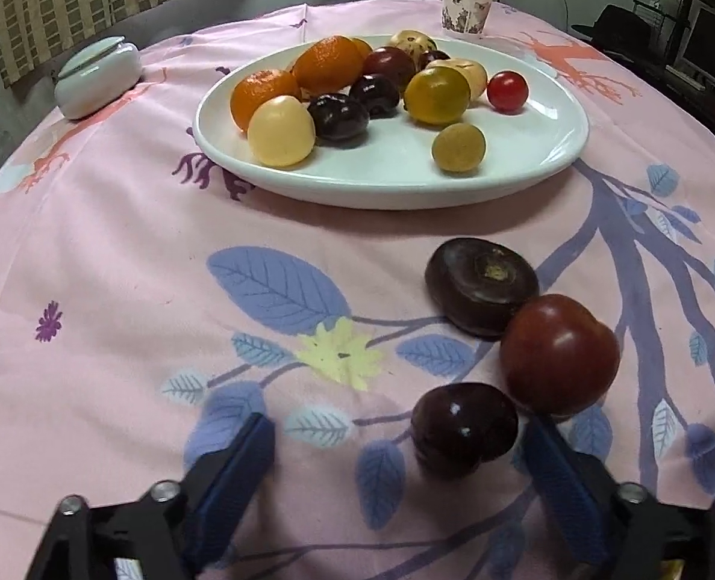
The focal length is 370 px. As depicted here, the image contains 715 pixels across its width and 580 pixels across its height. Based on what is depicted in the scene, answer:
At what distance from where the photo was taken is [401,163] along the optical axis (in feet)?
0.644

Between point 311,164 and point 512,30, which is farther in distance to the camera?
point 512,30

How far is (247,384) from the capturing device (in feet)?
0.416

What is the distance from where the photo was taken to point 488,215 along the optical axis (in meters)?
0.173

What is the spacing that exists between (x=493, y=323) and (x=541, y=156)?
131mm

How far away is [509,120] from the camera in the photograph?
9.02 inches

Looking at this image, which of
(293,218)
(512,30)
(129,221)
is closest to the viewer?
(293,218)

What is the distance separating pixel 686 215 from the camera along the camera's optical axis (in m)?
0.171

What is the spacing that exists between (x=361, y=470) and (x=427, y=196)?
0.106 meters

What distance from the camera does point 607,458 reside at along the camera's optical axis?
0.098 meters

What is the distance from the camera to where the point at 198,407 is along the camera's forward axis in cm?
12.3

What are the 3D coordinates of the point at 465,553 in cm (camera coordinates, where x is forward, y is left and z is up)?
(8.7, -3.1, -7.9)

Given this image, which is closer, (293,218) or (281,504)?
(281,504)

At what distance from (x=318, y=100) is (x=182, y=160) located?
106 millimetres

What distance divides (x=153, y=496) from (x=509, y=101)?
0.286 meters

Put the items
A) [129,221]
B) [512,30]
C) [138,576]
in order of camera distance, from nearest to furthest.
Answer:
[138,576] → [129,221] → [512,30]

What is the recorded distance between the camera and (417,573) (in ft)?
0.276

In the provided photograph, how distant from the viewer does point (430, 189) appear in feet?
0.457

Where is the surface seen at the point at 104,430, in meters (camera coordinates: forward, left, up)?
(0.118, 0.106, -0.054)

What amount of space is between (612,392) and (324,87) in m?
0.228

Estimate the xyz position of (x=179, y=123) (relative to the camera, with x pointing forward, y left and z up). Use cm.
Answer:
(26.5, 15.3, 14.2)

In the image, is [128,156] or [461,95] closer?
[461,95]

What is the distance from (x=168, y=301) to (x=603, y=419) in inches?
7.39
